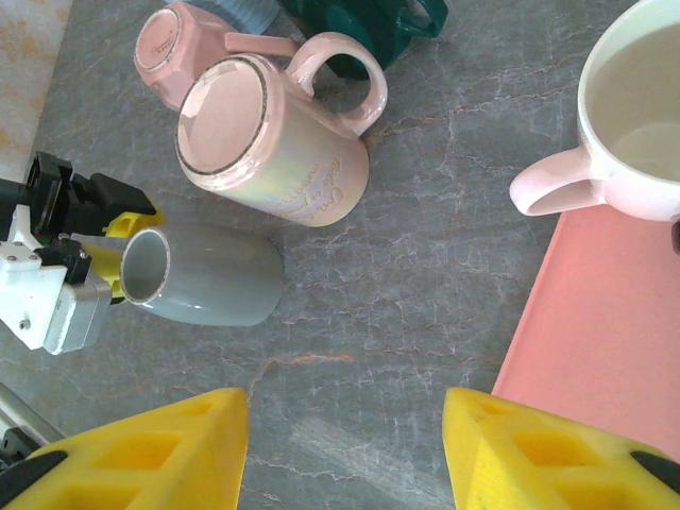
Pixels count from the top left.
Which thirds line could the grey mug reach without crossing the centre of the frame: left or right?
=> left
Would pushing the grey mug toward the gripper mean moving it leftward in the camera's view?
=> no
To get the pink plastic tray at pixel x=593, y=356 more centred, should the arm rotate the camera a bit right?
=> yes
